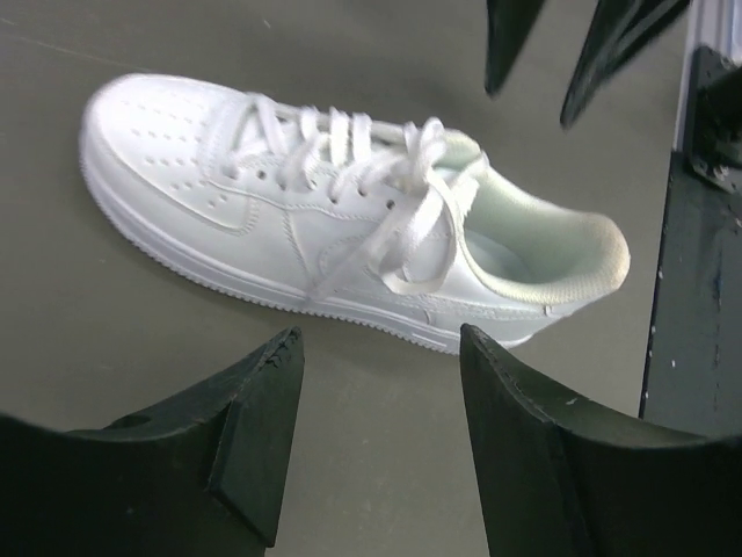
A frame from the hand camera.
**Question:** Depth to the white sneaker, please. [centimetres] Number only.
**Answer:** 21

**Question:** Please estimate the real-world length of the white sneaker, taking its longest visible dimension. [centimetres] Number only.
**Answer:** 28

